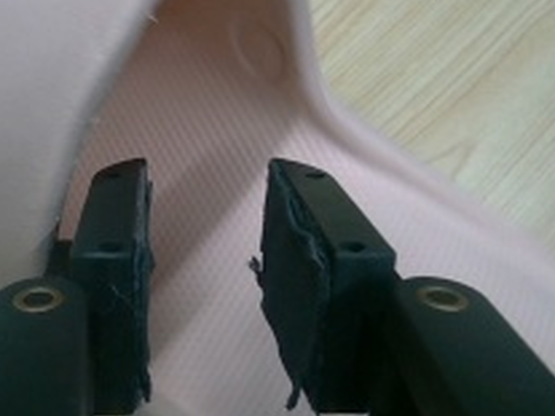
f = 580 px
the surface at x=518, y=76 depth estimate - 19.9 centimeters.
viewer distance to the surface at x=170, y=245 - 15.8 centimeters.
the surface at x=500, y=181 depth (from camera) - 18.9 centimeters.
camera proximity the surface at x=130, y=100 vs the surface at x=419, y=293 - The surface at x=419, y=293.
